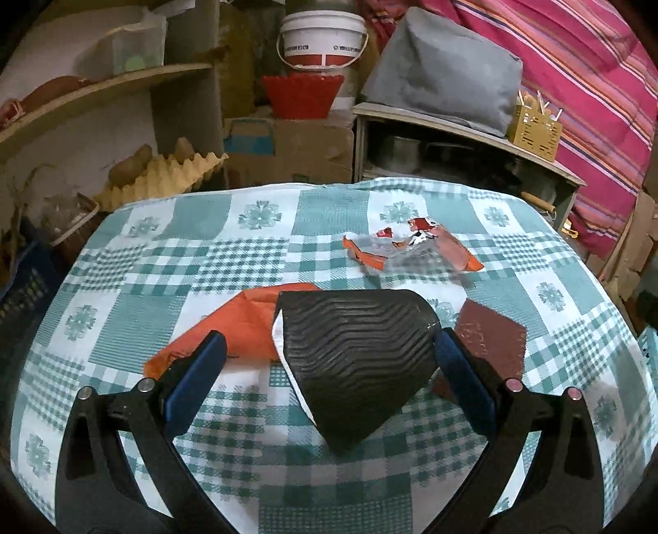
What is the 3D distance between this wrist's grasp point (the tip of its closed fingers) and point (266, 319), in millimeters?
42

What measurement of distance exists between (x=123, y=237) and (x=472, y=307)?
14.96 inches

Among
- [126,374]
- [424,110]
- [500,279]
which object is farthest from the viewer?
[424,110]

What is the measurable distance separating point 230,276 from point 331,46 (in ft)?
2.616

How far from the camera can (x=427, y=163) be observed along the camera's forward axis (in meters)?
0.818

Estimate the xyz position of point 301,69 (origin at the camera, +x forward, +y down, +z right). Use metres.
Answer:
(0.642, -0.618, -0.087)

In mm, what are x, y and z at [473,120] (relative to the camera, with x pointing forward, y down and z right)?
(581, -422, 432)

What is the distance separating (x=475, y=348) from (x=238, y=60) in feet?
2.880

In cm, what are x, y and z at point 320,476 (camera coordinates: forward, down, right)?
(9.8, 11.3, -0.4)

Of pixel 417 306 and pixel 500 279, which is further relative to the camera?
pixel 500 279

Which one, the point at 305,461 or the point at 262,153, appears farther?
the point at 262,153

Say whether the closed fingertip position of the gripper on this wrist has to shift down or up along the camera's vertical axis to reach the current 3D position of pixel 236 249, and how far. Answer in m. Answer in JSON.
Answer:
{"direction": "up", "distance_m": 0.046}

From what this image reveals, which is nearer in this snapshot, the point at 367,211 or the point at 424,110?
the point at 367,211

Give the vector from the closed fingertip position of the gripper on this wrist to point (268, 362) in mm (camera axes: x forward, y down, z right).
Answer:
(20, 30, -38)

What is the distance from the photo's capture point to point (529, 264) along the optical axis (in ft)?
0.761

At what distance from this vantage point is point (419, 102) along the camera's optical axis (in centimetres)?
64.8

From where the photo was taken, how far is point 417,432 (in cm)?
11.7

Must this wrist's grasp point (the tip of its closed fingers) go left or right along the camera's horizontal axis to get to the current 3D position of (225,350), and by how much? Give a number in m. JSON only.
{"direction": "left", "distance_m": 0.046}

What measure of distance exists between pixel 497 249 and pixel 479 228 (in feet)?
0.139

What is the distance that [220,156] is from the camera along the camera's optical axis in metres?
0.599

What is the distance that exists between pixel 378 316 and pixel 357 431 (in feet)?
0.182

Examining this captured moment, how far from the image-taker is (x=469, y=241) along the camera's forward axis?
0.258 m

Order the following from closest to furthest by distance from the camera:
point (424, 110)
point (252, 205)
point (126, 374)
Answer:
point (126, 374) < point (252, 205) < point (424, 110)

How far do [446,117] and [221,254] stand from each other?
2.421 feet

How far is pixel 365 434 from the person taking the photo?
0.097 metres

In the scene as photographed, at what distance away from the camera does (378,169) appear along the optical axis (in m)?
0.755

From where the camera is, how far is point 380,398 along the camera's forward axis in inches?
3.88
